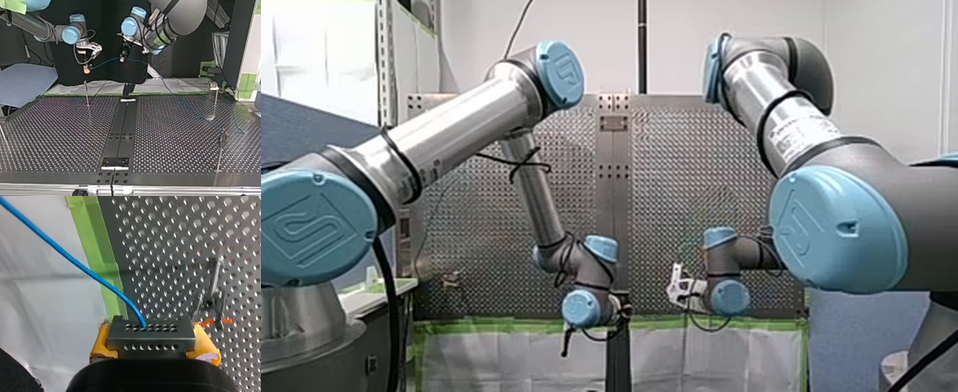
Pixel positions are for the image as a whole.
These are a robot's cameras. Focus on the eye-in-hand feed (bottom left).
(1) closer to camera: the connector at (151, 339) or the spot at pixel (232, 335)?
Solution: the connector at (151, 339)
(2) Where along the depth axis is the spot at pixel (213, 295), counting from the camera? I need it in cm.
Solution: 24.3 centimetres
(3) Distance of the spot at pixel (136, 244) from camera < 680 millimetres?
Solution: yes
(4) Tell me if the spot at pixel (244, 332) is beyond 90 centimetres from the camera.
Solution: no
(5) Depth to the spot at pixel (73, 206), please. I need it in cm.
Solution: 37.9 centimetres
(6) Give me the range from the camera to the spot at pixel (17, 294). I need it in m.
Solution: 0.523 metres
